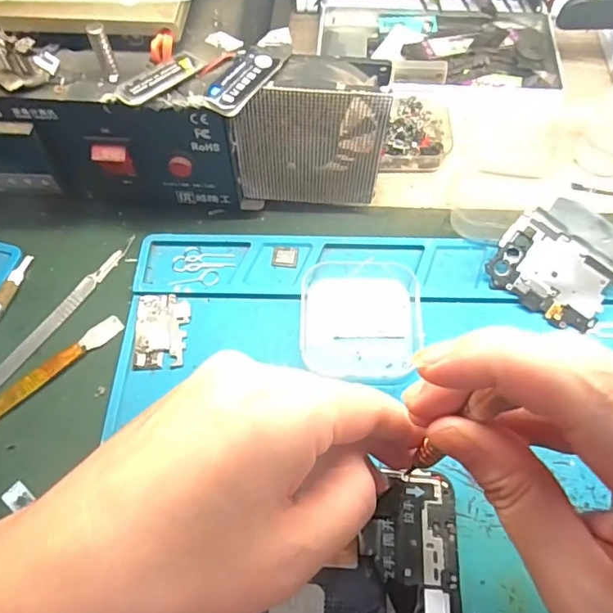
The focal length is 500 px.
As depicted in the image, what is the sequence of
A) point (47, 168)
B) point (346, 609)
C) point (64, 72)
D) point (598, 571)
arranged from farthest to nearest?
point (47, 168), point (64, 72), point (346, 609), point (598, 571)

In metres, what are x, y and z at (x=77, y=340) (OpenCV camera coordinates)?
(-0.127, 0.019, 0.277)

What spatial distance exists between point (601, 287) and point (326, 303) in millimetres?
150

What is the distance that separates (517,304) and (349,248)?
10.0 cm

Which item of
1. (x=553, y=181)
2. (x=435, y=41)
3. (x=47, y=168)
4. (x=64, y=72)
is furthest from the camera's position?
(x=435, y=41)

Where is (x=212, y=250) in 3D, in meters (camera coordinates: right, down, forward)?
(-0.057, -0.034, 0.303)

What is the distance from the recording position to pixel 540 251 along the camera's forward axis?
28.1 cm

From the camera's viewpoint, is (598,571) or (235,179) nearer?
(598,571)

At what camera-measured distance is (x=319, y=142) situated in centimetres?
27.3

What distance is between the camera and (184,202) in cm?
30.6

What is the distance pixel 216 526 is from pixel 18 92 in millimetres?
225

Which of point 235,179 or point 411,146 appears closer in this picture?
point 235,179

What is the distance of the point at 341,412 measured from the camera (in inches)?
6.18

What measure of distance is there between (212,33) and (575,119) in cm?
25.1

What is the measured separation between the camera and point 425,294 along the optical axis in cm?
28.4

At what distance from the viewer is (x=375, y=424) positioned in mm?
173

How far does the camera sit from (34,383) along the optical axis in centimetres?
26.4

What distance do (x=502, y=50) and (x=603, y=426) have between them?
1.183ft

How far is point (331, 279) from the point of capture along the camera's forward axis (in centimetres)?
28.9

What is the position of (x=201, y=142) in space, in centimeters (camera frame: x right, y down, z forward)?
(-5.5, -8.5, 26.2)

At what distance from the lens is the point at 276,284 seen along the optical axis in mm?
290

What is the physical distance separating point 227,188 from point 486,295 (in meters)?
0.161

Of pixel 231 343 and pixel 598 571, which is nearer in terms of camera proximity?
pixel 598 571
